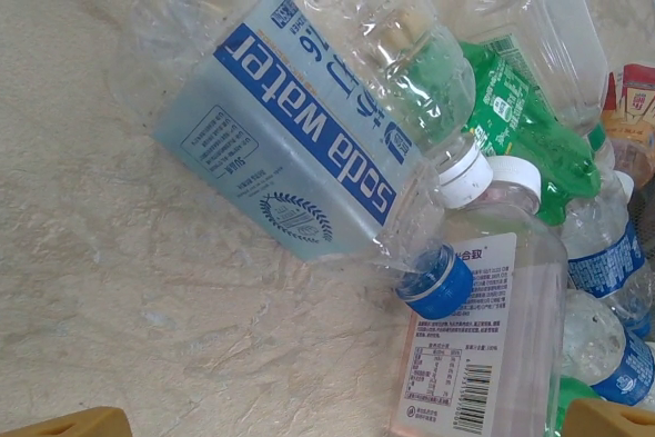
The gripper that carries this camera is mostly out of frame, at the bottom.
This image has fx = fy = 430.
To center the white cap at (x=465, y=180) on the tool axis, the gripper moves 58 mm right and 18 mm up.
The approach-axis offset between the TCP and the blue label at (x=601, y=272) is 202 mm.
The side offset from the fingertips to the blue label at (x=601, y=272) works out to 183 mm right.
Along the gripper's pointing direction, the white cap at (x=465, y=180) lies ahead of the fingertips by 131 mm.
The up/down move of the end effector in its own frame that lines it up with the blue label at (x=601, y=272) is 67 mm down.
